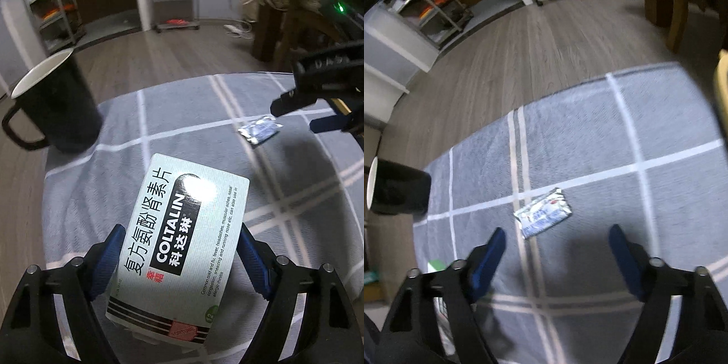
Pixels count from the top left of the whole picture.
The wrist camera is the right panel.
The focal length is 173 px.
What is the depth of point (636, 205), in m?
0.144
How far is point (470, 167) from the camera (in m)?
0.212
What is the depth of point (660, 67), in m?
0.151
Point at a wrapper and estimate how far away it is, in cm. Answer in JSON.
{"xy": [543, 213], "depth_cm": 16.2}
